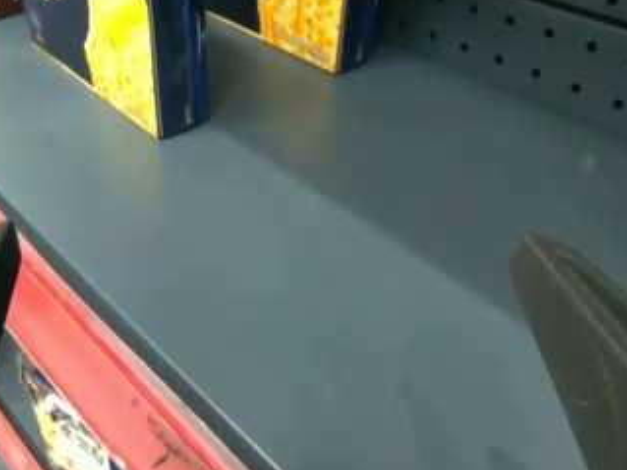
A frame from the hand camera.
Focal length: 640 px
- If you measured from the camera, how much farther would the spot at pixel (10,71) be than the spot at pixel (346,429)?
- ~16.8 cm.
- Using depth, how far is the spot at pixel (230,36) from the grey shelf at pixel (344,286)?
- ~23.8 cm.
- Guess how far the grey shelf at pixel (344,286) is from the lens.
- ~27.6 cm.
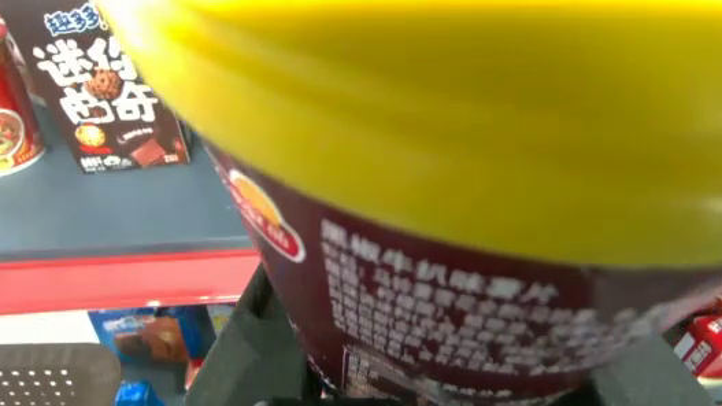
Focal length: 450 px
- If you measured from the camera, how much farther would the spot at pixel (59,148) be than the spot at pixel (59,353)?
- ~8.7 cm.
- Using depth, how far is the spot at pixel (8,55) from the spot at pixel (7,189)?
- ~10.2 cm.
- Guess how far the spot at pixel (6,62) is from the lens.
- ~35.3 cm.
